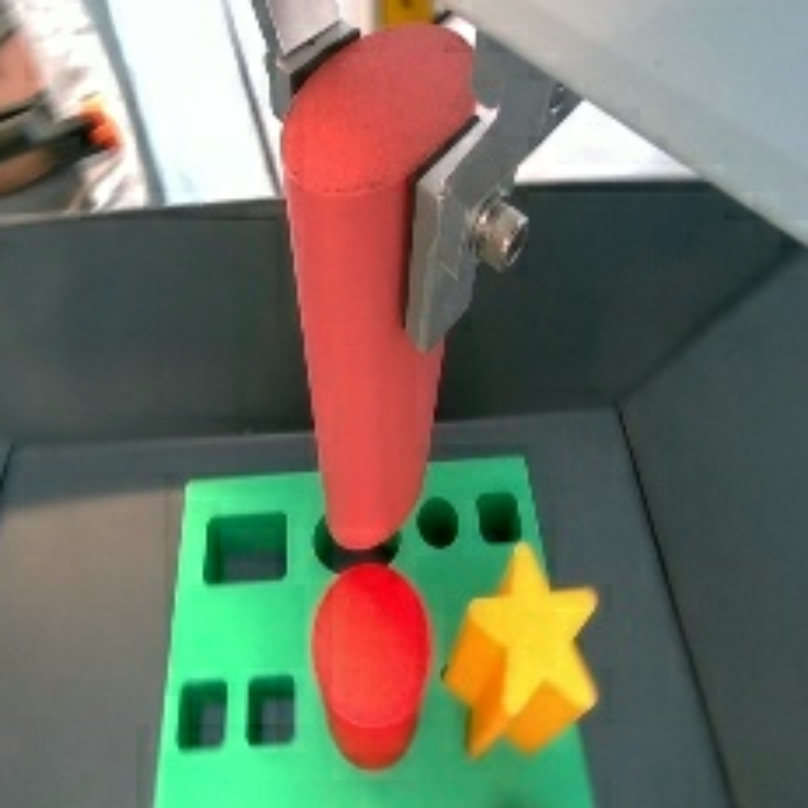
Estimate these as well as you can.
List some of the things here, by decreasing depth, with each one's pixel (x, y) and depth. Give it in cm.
1. green board with holes: [243, 708], 30.6 cm
2. yellow star block: [515, 662], 21.9 cm

